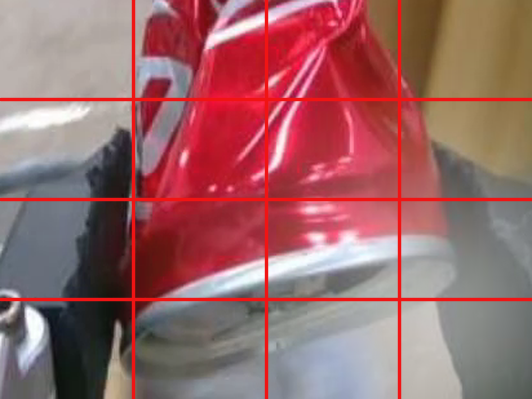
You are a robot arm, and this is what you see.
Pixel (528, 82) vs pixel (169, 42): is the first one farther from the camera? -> yes
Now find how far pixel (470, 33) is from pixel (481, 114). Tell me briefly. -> That's roughly 0.132 m.
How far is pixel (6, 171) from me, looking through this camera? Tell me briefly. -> Maybe 0.996 m.
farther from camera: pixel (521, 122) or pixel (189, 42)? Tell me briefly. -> Pixel (521, 122) is farther.
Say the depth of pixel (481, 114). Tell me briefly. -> Roughly 1.055 m from the viewpoint.
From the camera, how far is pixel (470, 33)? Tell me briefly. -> Roughly 0.963 m from the viewpoint.
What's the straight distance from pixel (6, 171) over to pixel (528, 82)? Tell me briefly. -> Roughly 0.866 m in a straight line.
